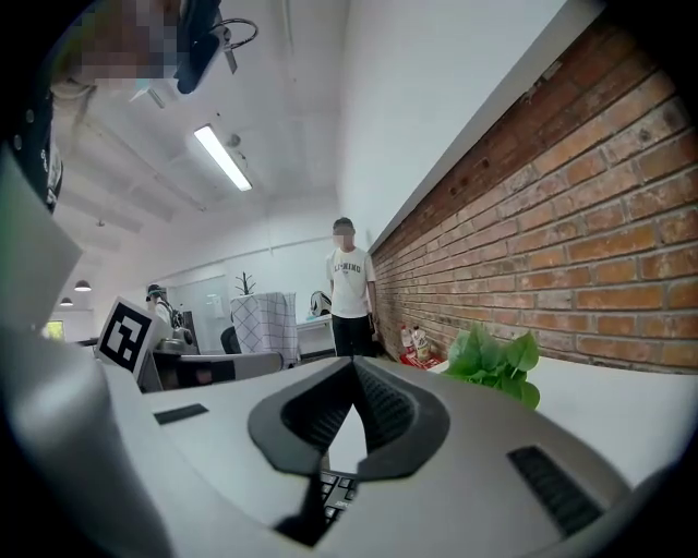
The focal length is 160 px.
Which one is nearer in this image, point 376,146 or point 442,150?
point 442,150

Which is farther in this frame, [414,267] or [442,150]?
[414,267]

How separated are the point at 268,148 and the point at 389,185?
87.81 inches

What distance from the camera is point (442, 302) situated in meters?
0.866

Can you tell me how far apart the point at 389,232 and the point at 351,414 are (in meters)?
1.234

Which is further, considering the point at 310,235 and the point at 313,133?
the point at 310,235

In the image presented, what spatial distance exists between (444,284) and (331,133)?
8.250ft

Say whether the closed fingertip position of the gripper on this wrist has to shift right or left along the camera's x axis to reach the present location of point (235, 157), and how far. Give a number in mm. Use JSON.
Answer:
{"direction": "left", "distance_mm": 1667}

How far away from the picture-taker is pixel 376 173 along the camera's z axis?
41.16 inches

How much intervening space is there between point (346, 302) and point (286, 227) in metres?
2.194

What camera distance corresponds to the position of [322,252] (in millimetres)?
3125

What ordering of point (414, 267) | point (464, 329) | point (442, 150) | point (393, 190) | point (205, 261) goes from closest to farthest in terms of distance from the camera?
point (442, 150) → point (464, 329) → point (393, 190) → point (414, 267) → point (205, 261)

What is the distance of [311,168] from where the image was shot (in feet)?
8.612

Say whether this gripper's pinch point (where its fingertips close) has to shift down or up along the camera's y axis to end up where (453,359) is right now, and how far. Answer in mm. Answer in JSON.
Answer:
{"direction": "down", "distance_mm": 84}

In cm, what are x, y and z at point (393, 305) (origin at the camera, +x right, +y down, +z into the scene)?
(44.4, 31.5, 180.5)

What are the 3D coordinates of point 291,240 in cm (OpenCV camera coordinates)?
(-121.0, -73.4, 305.0)

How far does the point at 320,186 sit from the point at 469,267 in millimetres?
3467

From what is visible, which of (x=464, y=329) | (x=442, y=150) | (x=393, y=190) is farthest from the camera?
(x=393, y=190)

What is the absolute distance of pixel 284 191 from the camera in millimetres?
3049

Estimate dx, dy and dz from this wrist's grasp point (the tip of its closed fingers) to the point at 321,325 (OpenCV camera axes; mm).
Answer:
(-574, 798, 2733)

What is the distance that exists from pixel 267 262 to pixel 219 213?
1689 mm

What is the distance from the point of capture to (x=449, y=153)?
1.422ft

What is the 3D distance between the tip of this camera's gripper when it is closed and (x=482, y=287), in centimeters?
69.6

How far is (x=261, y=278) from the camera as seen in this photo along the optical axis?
9.432ft

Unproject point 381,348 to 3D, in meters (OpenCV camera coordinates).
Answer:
(0.497, 1.278, 2.818)

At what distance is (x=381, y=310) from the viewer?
237.0 cm

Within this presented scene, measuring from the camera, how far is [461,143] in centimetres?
38.2
